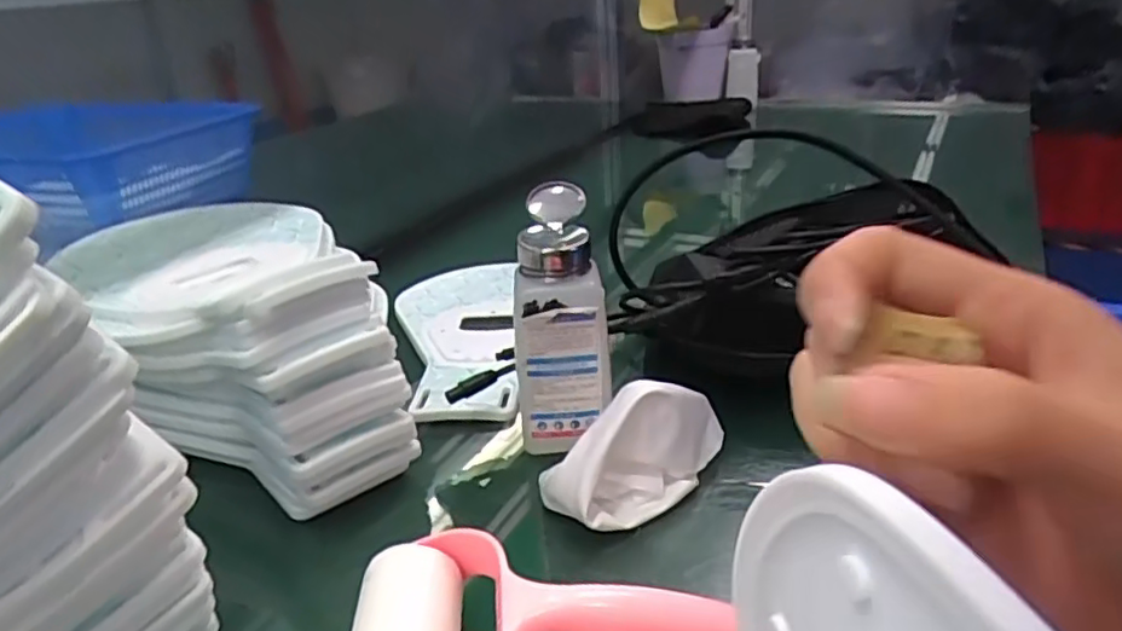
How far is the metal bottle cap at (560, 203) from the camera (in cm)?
43.7
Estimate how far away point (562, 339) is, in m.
0.410
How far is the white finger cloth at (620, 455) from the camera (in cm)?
40.5
